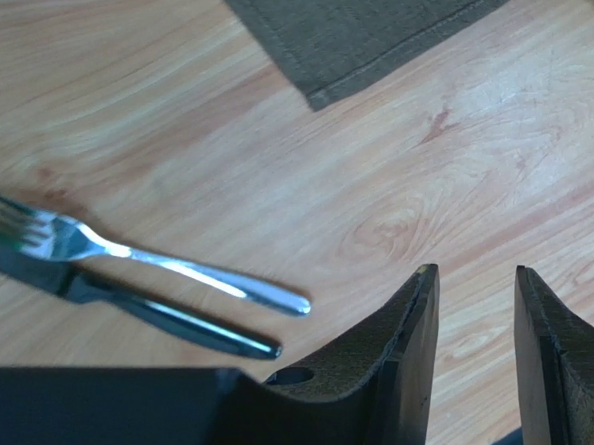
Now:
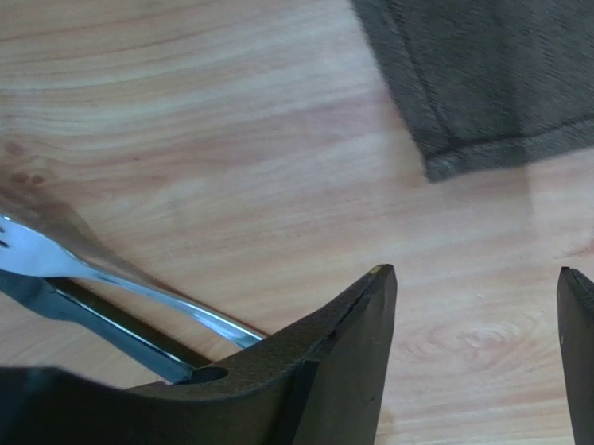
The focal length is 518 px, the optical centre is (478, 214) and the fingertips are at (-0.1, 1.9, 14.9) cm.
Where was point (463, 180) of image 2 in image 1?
[336, 110]
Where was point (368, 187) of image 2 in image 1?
[280, 131]
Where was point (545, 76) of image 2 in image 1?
[359, 29]
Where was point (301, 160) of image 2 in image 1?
[234, 125]
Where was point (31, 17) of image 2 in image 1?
[50, 79]
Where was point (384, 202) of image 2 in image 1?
[292, 140]
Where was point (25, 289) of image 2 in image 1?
[60, 282]
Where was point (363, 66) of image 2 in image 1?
[256, 52]
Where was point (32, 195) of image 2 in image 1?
[59, 205]
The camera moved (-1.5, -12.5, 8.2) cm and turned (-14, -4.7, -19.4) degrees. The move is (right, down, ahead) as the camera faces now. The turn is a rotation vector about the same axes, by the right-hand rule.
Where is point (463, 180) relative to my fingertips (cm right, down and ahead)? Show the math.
Same point in image 1: (336, 110)
Lens distortion: small
Corrected for the turn = (336, 110) rotated by (14, 4.7, 19.4) degrees = (437, -65)
Shift in y = -65 - 180 = -245 px
Pixels from centre = -65 - 214 = -279 px
Depth = (focal length * move down - pixels from centre * move ahead) / shift = (518 * (-12.5) - (-279) * 8.2) / (-245) = (-6475 - (-2287.8)) / (-245) = -4187.2 / (-245) = 17.1 cm
Right of the camera = (x - centre x) * depth / focal length = (463 - 478) * 17.1 / 518 = -0.5 cm
Down from the camera = (y - centre y) * depth / focal length = (180 - 214) * 17.1 / 518 = -1.1 cm
From the fingertips = (right, down, depth) - fingertips = (-0.5, -1.1, 17.1) - (-0.1, 1.9, 14.9) = (-0.4, -3.0, 2.2) cm
Between the fingers? no
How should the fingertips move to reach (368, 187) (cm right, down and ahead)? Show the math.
Same point in image 1: (280, 131)
Lens distortion: small
Corrected for the turn = (280, 131) rotated by (14, 4.7, 19.4) degrees = (375, -60)
Shift in y = -60 - 187 = -247 px
Pixels from centre = -60 - 214 = -274 px
Depth = (focal length * move down - pixels from centre * move ahead) / shift = (518 * (-12.5) - (-274) * 8.2) / (-247) = (-6475 - (-2246.8)) / (-247) = -4228.2 / (-247) = 17.1 cm
Right of the camera = (x - centre x) * depth / focal length = (368 - 478) * 17.1 / 518 = -3.6 cm
Down from the camera = (y - centre y) * depth / focal length = (187 - 214) * 17.1 / 518 = -0.9 cm
From the fingertips = (right, down, depth) - fingertips = (-3.6, -0.9, 17.1) - (-0.1, 1.9, 14.9) = (-3.5, -2.8, 2.2) cm
Between the fingers? no
